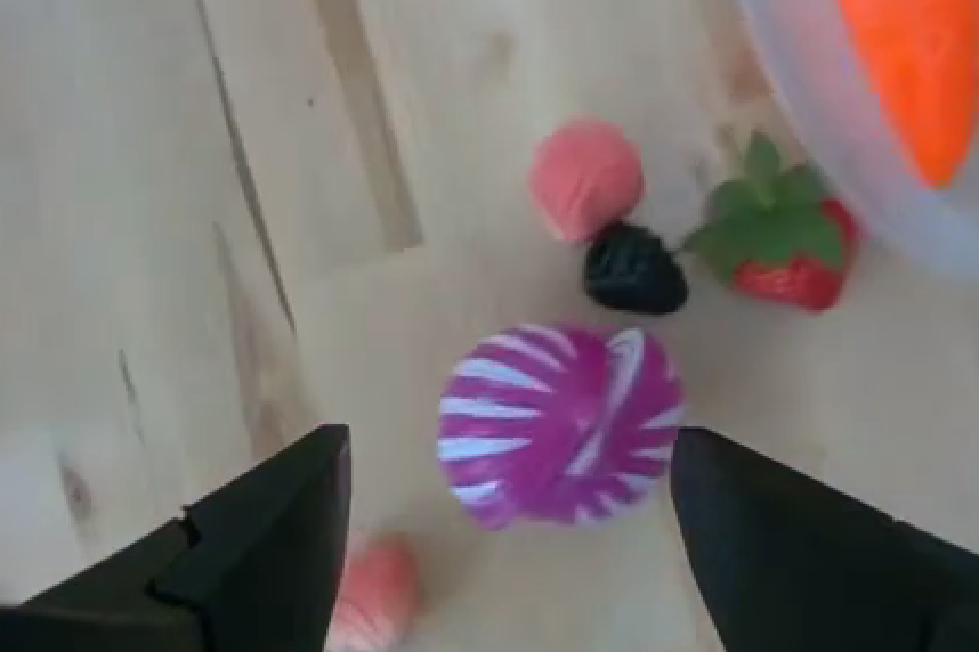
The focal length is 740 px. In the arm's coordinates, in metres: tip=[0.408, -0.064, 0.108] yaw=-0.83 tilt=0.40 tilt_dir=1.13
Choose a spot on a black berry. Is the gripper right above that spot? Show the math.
Black berry: pixel (633, 267)
Where the gripper would land: (532, 419)
Gap right in the image: about 0.023 m
Gap up in the image: about 0.036 m
Image right, in the arm's axes = (cos(yaw), sin(yaw)) = (cos(-0.83), sin(-0.83)) = (0.675, -0.738)
Image up, in the arm's axes = (-sin(yaw), cos(yaw)) = (0.738, 0.675)
Move = gap right * image right + gap up * image up = 0.023 * (0.675, -0.738) + 0.036 * (0.738, 0.675) = (0.042, 0.007) m
New position = tip + move = (0.408, -0.064) + (0.042, 0.007) = (0.450, -0.057) m
Length of the move = sqrt(0.042^2 + 0.007^2) = 0.043 m
Lined up (within 0.02 m)? 0.043 >= 0.02, so no
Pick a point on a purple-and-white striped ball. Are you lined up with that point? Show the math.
Purple-and-white striped ball: pixel (560, 425)
Where the gripper would land: (532, 419)
Gap right in the image: about 0.006 m
Gap up in the image: about -0.001 m
Image right, in the arm's axes = (cos(yaw), sin(yaw)) = (cos(-0.83), sin(-0.83)) = (0.675, -0.738)
Image up, in the arm's axes = (-sin(yaw), cos(yaw)) = (0.738, 0.675)
Move = gap right * image right + gap up * image up = 0.006 * (0.675, -0.738) + (-0.001) * (0.738, 0.675) = (0.003, -0.005) m
New position = tip + move = (0.408, -0.064) + (0.003, -0.005) = (0.411, -0.069) m
Length of the move = sqrt(0.003^2 + (-0.005)^2) = 0.006 m
Lined up (within 0.02 m)? 0.006 < 0.02, so yes
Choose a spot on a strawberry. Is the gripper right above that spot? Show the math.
Strawberry: pixel (783, 249)
Where the gripper would land: (532, 419)
Gap right in the image: about 0.056 m
Gap up in the image: about 0.038 m
Image right, in the arm's axes = (cos(yaw), sin(yaw)) = (cos(-0.83), sin(-0.83)) = (0.675, -0.738)
Image up, in the arm's axes = (-sin(yaw), cos(yaw)) = (0.738, 0.675)
Move = gap right * image right + gap up * image up = 0.056 * (0.675, -0.738) + 0.038 * (0.738, 0.675) = (0.066, -0.016) m
New position = tip + move = (0.408, -0.064) + (0.066, -0.016) = (0.474, -0.080) m
Length of the move = sqrt(0.066^2 + (-0.016)^2) = 0.068 m
Lined up (within 0.02 m)? 0.068 >= 0.02, so no
